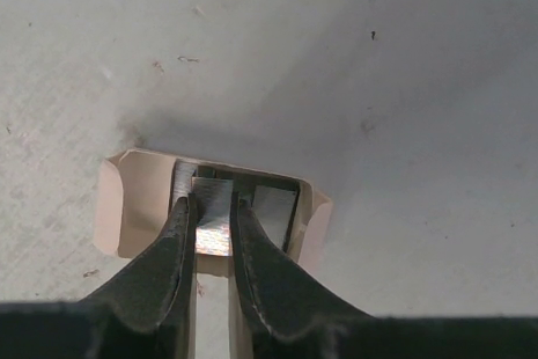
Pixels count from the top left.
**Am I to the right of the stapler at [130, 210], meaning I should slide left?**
yes

